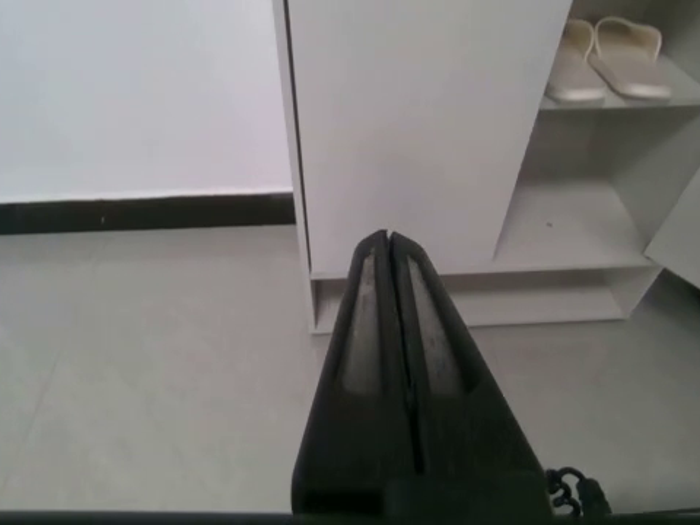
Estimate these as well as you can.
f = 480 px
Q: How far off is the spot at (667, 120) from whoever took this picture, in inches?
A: Approximately 23.6 inches
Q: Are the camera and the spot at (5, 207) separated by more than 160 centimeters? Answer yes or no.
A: No
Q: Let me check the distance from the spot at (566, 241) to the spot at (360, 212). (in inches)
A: Approximately 12.2 inches
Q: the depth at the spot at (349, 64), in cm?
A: Approximately 42.3 centimeters
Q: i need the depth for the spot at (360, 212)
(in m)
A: Approximately 0.545 meters
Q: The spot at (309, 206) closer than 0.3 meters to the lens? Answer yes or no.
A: No
